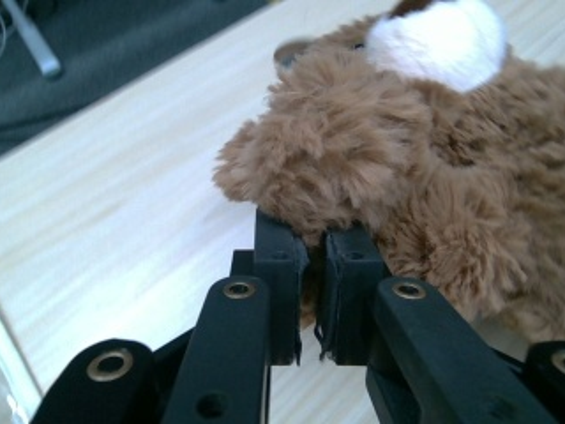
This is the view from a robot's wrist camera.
**Quick check: how far is the point at 52,336 from the point at 482,151 in cm? Don't use digits.**
Twenty-five centimetres.

**Given the point at 482,151 and the point at 244,39, return the one farther from the camera.**
The point at 244,39.

**What's the distance from my viewpoint to the bear located at 468,177 in cm? Don't use digits.**
Thirteen centimetres.

**Let me know the depth of the point at 64,317. [cm] Don't use digits.**
Twenty-three centimetres.

